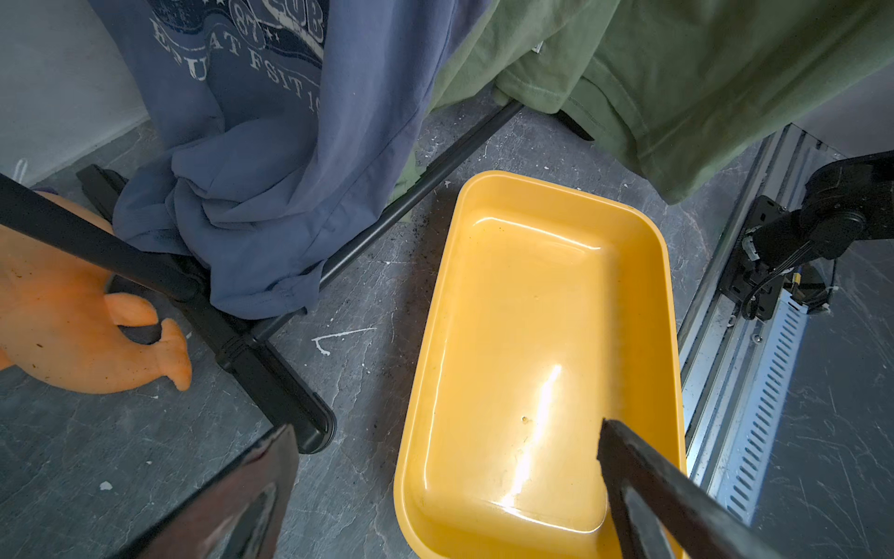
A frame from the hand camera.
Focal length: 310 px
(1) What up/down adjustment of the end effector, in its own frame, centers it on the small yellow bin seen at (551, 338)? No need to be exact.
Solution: down by 0.15 m
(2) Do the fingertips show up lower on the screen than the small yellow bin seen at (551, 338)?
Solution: yes
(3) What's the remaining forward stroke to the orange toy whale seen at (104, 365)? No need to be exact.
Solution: around 0.14 m
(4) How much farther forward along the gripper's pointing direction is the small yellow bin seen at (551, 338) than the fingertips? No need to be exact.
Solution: around 0.23 m
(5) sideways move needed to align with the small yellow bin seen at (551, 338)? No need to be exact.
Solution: right by 0.12 m
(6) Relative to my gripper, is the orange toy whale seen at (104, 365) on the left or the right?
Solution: left
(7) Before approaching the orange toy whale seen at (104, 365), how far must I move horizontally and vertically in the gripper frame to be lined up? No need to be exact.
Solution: left by 0.30 m; down by 0.11 m
